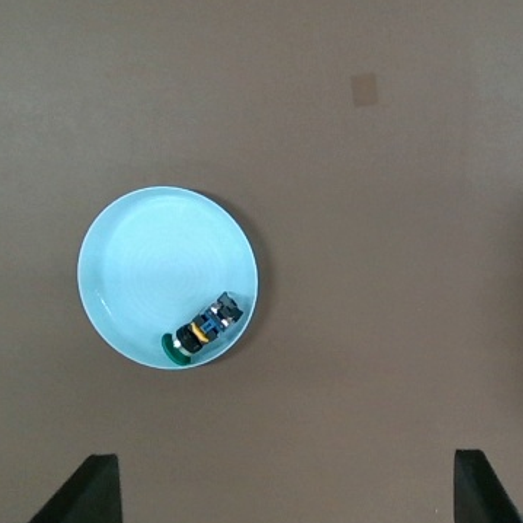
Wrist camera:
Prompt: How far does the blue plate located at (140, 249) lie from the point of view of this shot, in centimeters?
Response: 58.0cm

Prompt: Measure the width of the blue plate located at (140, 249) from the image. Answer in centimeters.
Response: 18.7cm

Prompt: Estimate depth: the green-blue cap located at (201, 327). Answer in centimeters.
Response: 54.1cm

